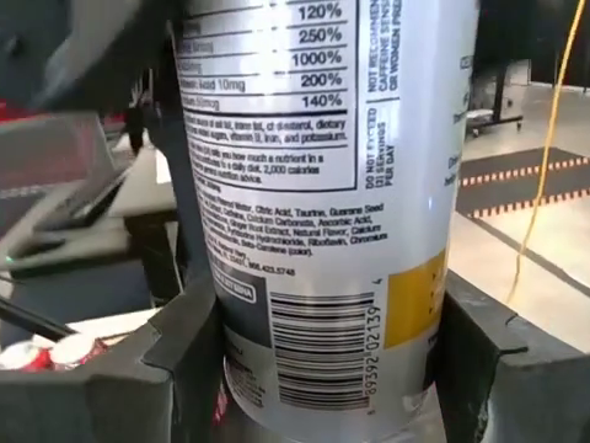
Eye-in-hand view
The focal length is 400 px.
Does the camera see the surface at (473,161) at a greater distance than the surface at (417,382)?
yes
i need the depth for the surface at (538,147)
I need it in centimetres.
~406.7 centimetres
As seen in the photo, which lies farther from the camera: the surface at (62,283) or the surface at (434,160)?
the surface at (62,283)
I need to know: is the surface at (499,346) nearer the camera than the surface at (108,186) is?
yes
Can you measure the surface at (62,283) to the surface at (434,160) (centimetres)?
~102.1 centimetres
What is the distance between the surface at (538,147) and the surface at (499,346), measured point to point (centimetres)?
~469.8 centimetres
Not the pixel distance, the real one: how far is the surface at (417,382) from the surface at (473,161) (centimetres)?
~427.3 centimetres
